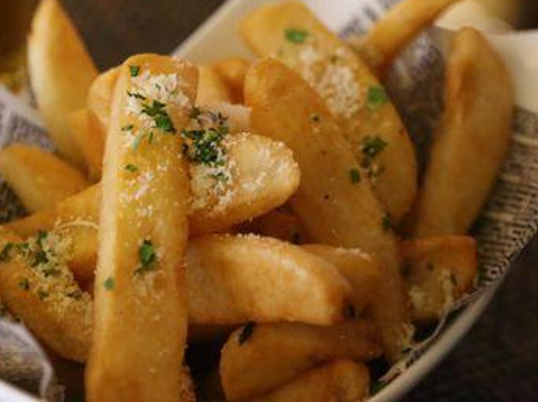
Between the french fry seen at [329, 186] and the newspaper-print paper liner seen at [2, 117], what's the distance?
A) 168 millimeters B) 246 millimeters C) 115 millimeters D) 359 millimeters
C) 115 millimeters
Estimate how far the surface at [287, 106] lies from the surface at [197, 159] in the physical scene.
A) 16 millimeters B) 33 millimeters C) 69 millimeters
B) 33 millimeters
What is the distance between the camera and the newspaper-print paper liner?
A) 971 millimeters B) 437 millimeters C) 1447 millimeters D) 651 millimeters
D) 651 millimeters
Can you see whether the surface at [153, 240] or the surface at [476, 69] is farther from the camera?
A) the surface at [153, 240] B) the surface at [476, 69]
B) the surface at [476, 69]
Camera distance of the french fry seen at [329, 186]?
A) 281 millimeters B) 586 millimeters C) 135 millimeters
B) 586 millimeters
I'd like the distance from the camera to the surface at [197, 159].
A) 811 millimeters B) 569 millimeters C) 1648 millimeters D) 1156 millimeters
B) 569 millimeters
